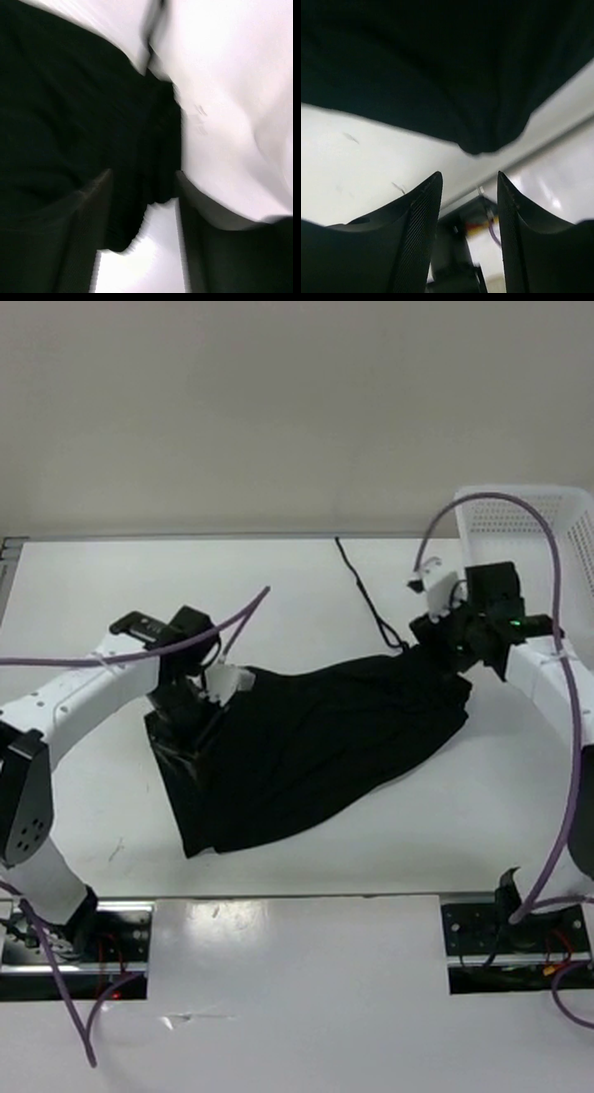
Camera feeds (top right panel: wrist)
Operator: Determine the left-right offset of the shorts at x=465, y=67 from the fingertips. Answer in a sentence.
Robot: I need to move sideways to line up with the shorts at x=465, y=67, and the move is 0.4 cm to the left.
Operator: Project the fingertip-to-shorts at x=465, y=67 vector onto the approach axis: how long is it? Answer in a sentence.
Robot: The gripper's remaining advance to be level with the shorts at x=465, y=67 is 8.4 cm.
